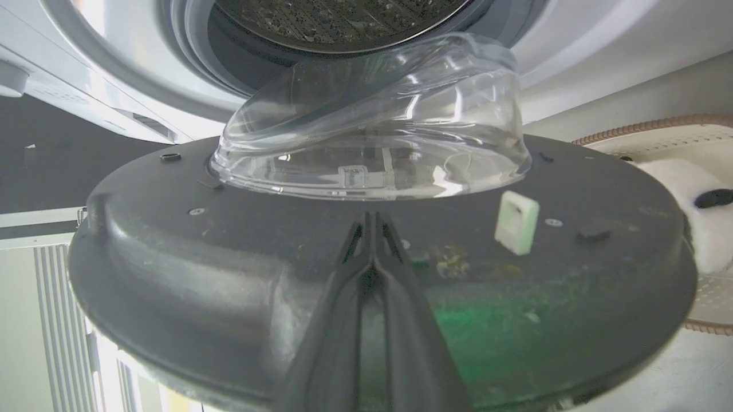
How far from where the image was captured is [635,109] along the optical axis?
43.5 centimetres

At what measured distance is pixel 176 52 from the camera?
0.246 metres

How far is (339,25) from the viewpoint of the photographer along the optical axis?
17.01 inches

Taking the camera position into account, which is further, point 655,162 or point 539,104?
point 539,104

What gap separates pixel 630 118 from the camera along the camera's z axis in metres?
0.448

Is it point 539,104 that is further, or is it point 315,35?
point 539,104

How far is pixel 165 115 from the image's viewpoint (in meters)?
0.353

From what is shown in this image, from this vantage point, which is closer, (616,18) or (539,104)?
(616,18)

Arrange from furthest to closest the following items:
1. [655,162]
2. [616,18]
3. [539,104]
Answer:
[539,104] → [655,162] → [616,18]

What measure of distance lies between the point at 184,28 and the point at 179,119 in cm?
18.8

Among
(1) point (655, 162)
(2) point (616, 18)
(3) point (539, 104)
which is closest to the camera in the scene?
(2) point (616, 18)

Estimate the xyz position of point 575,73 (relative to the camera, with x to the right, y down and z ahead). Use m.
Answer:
(0.265, -0.164, 0.346)

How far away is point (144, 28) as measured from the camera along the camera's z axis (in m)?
0.211

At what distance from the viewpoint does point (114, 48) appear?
231 millimetres

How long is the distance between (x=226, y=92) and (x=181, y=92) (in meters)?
0.049

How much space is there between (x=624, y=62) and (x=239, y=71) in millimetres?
458

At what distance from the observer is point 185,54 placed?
249 mm

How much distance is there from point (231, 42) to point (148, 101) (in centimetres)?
11.8

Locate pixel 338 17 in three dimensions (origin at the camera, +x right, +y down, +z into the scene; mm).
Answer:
(-41, -287, 430)

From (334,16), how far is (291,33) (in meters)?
0.078

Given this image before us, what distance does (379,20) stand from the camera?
439 millimetres

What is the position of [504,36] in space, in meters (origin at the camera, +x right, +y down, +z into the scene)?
(0.143, -0.172, 0.284)

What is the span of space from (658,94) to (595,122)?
0.110 m
